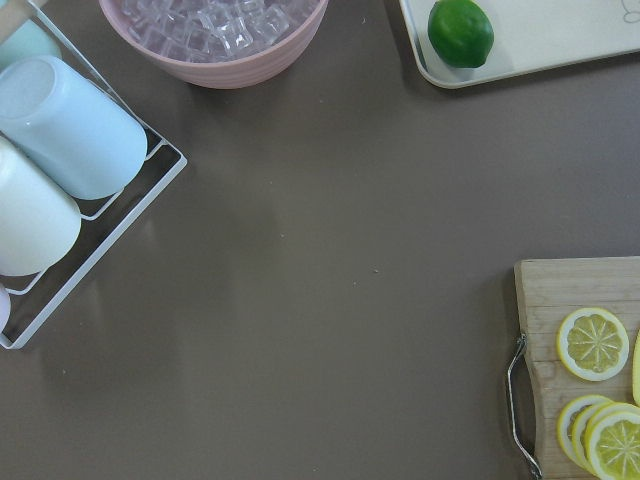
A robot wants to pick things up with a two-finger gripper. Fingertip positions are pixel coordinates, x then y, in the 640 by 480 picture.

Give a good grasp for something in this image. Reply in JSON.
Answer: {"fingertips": [[27, 314], [50, 332]]}

